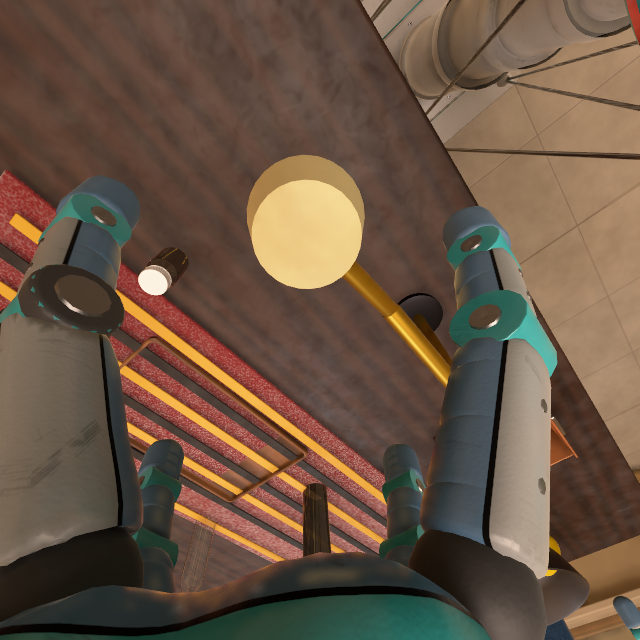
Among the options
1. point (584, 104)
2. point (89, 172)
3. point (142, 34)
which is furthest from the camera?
point (584, 104)

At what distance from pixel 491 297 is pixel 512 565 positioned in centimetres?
4.4

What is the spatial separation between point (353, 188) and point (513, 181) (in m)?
1.320

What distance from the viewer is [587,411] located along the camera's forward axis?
75.7 centimetres

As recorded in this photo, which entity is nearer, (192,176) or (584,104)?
(192,176)

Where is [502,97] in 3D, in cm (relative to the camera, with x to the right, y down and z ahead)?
(61.2, -74.6, 112.5)

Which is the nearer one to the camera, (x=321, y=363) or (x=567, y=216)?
(x=321, y=363)

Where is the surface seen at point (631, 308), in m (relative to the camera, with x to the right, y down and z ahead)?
(1.455, -0.054, 1.567)

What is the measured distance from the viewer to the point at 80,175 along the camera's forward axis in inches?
18.55

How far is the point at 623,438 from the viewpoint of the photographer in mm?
2027

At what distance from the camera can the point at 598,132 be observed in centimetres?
119.1

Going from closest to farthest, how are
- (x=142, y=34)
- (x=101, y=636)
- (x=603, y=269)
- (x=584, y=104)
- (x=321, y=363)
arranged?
1. (x=101, y=636)
2. (x=142, y=34)
3. (x=321, y=363)
4. (x=584, y=104)
5. (x=603, y=269)

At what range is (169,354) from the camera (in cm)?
61.5

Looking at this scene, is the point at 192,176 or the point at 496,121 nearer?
the point at 192,176

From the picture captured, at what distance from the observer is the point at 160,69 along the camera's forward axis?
1.368 feet

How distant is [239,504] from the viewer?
0.850 metres

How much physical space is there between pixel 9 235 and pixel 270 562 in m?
1.052

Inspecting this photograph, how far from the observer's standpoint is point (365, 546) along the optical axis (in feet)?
3.173

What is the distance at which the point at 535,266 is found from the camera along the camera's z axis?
143.7 centimetres

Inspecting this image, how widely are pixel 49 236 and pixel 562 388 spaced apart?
883 millimetres

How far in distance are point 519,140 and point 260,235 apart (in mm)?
1366

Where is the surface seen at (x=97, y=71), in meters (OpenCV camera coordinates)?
(-0.275, -0.307, 0.415)

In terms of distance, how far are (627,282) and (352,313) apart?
62.91 inches
